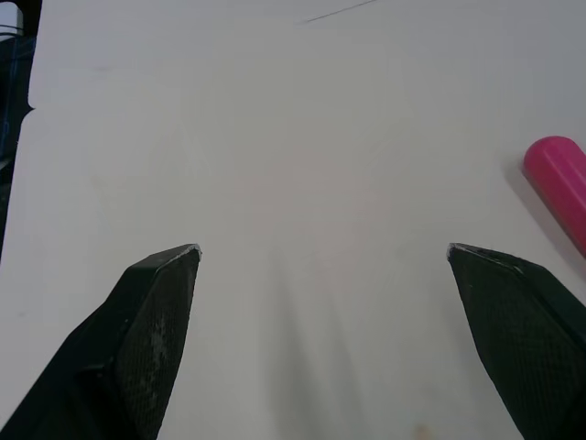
The camera sees pixel column 188, row 276 at a depth of nine centimetres.
The camera sees the pink handle at pixel column 558, row 183 at a depth of sixteen centimetres.
The camera sees pixel column 561, row 362 at a depth of six centimetres.
The camera sees pixel column 298, row 286 at a depth of eighteen centimetres.
